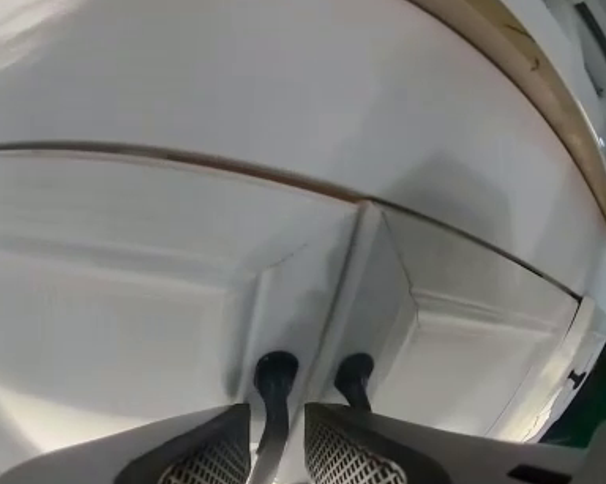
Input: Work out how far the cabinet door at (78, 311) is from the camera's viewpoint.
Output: Approx. 7.2 centimeters.
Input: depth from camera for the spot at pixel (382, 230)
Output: Approx. 8.9 centimeters.
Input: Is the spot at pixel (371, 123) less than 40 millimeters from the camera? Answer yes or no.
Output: No.
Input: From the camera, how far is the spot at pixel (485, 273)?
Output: Approx. 10.6 centimeters.
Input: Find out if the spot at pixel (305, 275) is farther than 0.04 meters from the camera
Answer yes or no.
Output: Yes.
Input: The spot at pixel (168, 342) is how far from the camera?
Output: Approx. 8.4 centimeters.
